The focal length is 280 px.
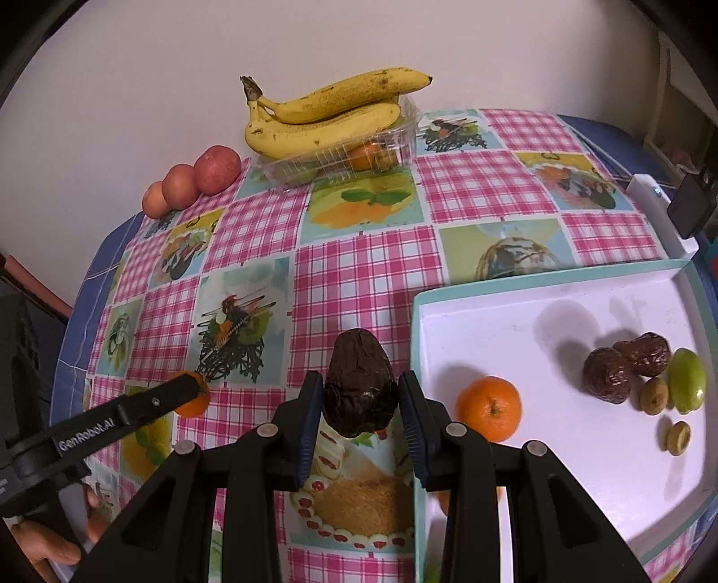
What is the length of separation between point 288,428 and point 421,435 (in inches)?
1.61

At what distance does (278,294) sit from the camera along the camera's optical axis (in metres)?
0.228

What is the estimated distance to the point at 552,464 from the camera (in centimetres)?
5.4

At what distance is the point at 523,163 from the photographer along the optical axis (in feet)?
0.762

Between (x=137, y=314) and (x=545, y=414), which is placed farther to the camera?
(x=137, y=314)

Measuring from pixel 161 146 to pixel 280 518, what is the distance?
573 mm

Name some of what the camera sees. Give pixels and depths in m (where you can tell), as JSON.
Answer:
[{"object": "clear plastic box", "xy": [391, 148]}, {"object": "white tray", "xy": [494, 323], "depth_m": 0.168}, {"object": "dark brown wrinkled avocado", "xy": [359, 386], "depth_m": 0.114}, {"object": "green fruit", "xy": [687, 379]}]

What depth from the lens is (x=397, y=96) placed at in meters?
0.241

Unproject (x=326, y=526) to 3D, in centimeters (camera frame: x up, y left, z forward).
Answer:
(-14.3, 2.0, 13.8)

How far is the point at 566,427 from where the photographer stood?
0.124 meters

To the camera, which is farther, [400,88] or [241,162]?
[241,162]

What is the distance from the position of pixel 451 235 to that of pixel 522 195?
8.8 cm

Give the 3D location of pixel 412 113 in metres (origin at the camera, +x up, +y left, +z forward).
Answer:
(0.192, -0.054, 0.220)

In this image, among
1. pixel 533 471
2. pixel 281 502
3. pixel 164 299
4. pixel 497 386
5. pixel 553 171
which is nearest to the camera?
pixel 533 471

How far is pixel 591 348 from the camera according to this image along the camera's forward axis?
0.453ft

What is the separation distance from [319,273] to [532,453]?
196 millimetres

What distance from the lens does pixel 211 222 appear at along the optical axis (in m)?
0.314

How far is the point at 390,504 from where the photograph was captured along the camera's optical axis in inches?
5.42
